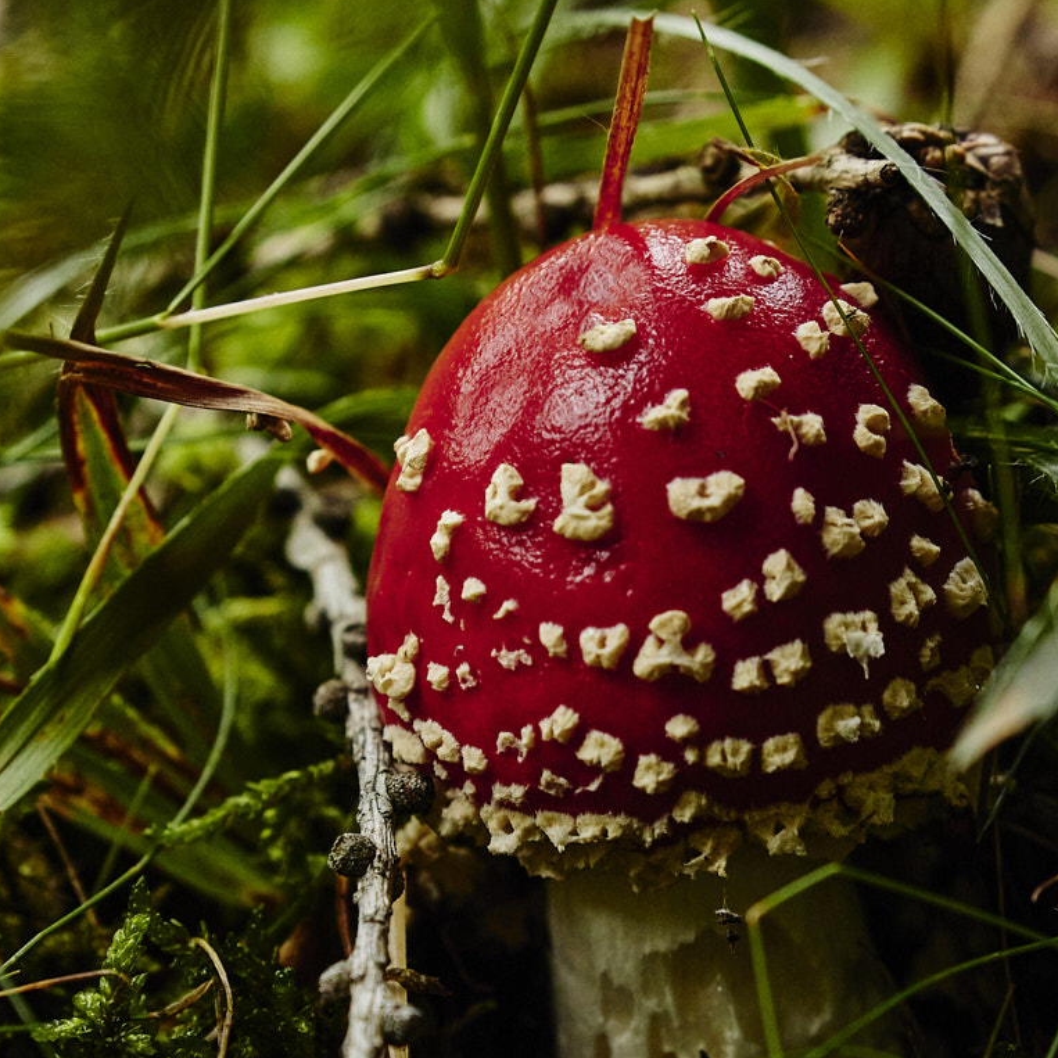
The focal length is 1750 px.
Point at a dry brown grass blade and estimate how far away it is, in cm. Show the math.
Position in the image: (203, 397)
Edge pixels: (11, 330), (386, 467)
Apparent size = sqrt((386 - 11)^2 + (467 - 330)^2) = 399 px
True size ≈ 4.1 cm
Distance from the camera = focal length * true size / apparent size = 1750 * 4.1 / 399 = 18.0 cm
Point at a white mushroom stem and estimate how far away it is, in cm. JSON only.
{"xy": [712, 1008], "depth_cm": 19.1}
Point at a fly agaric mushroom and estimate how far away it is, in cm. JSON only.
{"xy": [685, 642], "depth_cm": 16.2}
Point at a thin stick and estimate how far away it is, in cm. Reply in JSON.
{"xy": [359, 1055], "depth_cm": 14.6}
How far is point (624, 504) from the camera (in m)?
0.16
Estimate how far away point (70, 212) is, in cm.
15.6
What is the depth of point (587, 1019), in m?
0.20
